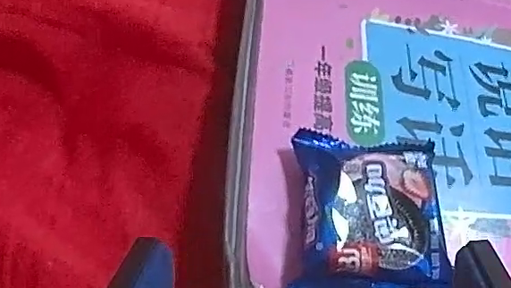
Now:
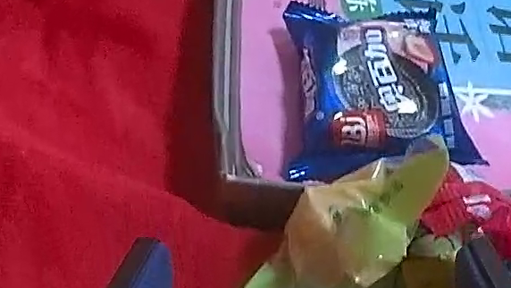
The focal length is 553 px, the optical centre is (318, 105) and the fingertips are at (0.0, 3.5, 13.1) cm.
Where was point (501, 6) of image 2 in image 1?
[498, 128]
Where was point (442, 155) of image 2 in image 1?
out of view
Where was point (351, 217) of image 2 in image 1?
out of view
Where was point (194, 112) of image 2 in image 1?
[204, 233]
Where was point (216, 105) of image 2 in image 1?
[227, 238]
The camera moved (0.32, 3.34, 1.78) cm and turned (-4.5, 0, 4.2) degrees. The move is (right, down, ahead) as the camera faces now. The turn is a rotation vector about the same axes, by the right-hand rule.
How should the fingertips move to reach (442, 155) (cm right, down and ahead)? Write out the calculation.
In image 1: out of view, so can't triangulate
Estimated depth ≈ 13.9 cm
Right of the camera = (x - centre x) × depth / focal length = (442 - 318) × 13.9 / 553 = 3.1 cm
Down from the camera = (y - centre y) × depth / focal length = (155 - 105) × 13.9 / 553 = 1.3 cm
Offset = (right, down, depth) - fingertips = (3.1, 1.3, 13.9) - (0.0, 3.5, 13.1) = (3.1, -2.2, 0.8) cm
Between the fingers? no
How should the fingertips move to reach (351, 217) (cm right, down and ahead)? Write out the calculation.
In image 1: out of view, so can't triangulate
Estimated depth ≈ 13.6 cm
Right of the camera = (x - centre x) × depth / focal length = (351 - 318) × 13.6 / 553 = 0.8 cm
Down from the camera = (y - centre y) × depth / focal length = (217 - 105) × 13.6 / 553 = 2.8 cm
Offset = (right, down, depth) - fingertips = (0.8, 2.8, 13.6) - (0.0, 3.5, 13.1) = (0.8, -0.7, 0.5) cm
Between the fingers? maybe
